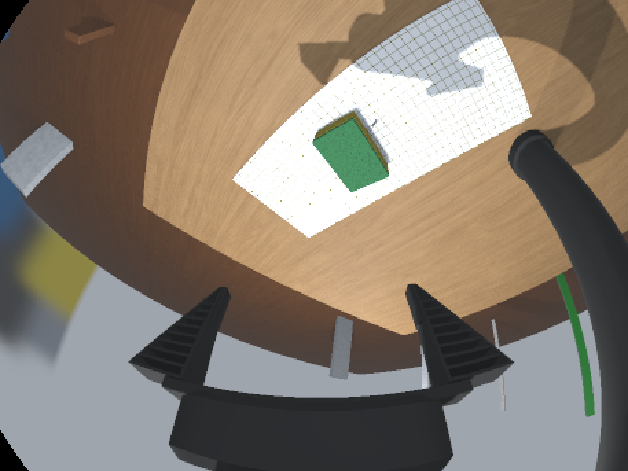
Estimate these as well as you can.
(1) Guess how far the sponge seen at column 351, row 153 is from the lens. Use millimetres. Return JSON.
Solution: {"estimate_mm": 309}
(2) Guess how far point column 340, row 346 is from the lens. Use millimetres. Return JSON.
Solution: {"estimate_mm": 2144}
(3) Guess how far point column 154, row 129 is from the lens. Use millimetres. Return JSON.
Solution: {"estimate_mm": 354}
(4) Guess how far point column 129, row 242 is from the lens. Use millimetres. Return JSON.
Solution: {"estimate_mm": 2028}
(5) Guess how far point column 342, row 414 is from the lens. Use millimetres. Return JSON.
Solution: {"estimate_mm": 54}
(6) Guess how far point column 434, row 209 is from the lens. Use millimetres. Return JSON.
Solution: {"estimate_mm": 397}
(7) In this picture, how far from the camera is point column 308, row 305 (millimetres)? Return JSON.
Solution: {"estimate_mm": 2255}
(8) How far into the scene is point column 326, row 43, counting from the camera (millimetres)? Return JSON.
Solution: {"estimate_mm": 228}
